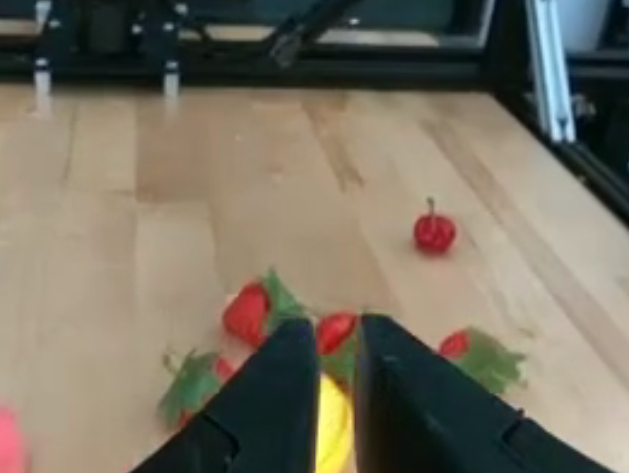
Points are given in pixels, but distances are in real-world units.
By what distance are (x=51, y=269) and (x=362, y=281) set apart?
174mm

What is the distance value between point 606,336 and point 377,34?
1.554 feet

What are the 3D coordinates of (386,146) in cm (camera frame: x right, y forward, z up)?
(5.5, 61.3, 7.1)

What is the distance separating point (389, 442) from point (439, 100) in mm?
659

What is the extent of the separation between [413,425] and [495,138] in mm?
601

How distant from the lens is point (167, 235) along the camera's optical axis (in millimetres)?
465

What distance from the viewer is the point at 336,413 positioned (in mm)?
318

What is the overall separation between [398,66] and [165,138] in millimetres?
254

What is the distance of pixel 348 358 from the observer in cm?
35.6

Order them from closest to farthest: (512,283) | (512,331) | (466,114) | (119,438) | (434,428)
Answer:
(434,428), (119,438), (512,331), (512,283), (466,114)

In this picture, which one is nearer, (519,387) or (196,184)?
(519,387)

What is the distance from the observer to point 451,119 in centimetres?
67.8

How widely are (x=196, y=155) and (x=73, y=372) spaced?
0.793ft

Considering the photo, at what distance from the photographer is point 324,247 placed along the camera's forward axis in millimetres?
475

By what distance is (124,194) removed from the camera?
50.2cm

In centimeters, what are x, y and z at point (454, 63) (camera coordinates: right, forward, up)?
(13.1, 74.6, 16.4)

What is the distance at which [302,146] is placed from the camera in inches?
23.43

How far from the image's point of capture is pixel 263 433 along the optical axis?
0.071 metres

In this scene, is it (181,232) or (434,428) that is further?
(181,232)

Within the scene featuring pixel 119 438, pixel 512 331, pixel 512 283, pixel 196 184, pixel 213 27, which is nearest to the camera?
pixel 119 438

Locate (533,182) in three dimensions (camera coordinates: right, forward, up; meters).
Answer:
(0.161, 0.587, 0.040)

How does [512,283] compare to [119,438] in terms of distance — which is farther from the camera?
[512,283]

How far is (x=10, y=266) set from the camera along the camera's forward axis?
41.9 cm
